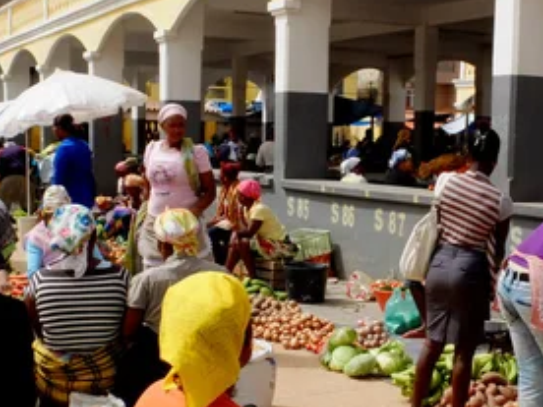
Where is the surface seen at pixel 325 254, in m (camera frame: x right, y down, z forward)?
(0.66, 0.62, 11.79)

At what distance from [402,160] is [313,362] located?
5.31 meters

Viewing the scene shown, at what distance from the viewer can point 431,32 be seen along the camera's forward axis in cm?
1771

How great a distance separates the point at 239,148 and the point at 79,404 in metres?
14.0

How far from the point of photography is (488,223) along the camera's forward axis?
5627 millimetres

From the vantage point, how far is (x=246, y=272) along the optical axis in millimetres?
10649

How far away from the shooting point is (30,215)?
14.1 meters

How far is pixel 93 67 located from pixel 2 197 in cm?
532

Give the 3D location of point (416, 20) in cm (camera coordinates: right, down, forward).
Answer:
(261, -328, 1772)

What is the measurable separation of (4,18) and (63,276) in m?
22.2

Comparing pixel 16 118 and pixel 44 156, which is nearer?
pixel 16 118

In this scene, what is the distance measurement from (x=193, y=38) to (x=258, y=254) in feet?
19.1

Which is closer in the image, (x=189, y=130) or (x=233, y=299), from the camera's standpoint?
(x=233, y=299)

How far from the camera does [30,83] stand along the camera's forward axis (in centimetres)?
2739

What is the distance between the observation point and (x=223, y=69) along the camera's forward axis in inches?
1198

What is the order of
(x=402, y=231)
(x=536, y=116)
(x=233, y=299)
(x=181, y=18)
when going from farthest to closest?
(x=181, y=18) > (x=402, y=231) > (x=536, y=116) > (x=233, y=299)

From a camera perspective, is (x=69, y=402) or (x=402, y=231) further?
(x=402, y=231)

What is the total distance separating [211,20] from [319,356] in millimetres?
13107

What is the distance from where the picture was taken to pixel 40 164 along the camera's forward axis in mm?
15827

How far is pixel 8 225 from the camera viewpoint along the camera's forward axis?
26.8ft

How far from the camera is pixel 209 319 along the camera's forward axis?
2632 millimetres

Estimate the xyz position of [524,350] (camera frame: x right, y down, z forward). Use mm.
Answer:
(1300, 757, 4935)

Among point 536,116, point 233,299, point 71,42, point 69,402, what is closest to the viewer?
point 233,299
